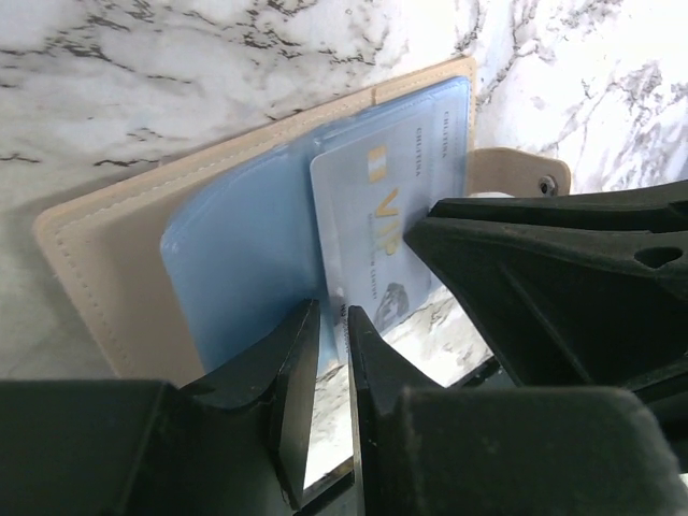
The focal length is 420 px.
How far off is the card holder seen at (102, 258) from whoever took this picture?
9.8 centimeters
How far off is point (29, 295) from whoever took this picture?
9.1 centimeters
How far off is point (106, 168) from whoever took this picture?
9.3 centimeters
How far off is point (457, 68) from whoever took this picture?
16.1 centimeters
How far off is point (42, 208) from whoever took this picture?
8.7 centimeters
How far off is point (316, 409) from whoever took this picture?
18.5 centimeters
